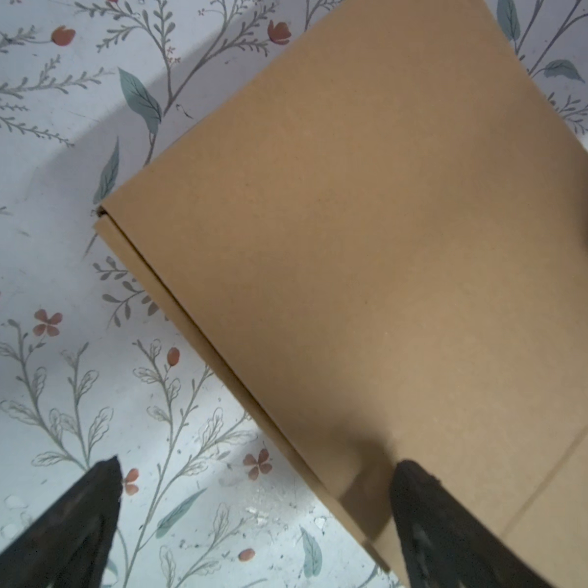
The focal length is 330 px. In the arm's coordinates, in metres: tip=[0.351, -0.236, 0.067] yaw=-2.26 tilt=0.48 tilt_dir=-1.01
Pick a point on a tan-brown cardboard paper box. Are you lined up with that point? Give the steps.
Tan-brown cardboard paper box: pixel (376, 237)
Spot straight below the gripper: (239, 403)
Offset right in the picture ~ 0.040 m
Offset up in the picture ~ 0.066 m
Picture right, in the arm's axes = (cos(yaw), sin(yaw)) = (cos(-2.26), sin(-2.26)) = (-0.636, -0.772)
Picture up, in the arm's axes = (-sin(yaw), cos(yaw)) = (0.772, -0.636)
Move = offset right * picture right + offset up * picture up = 0.040 * (-0.636, -0.772) + 0.066 * (0.772, -0.636) = (0.026, -0.073) m
New position = tip + move = (0.351, -0.236) + (0.026, -0.073) = (0.377, -0.309) m
Distance to move = sqrt(0.026**2 + (-0.073)**2) = 0.077 m
Lined up (within 0.02 m)? 0.077 >= 0.02, so no
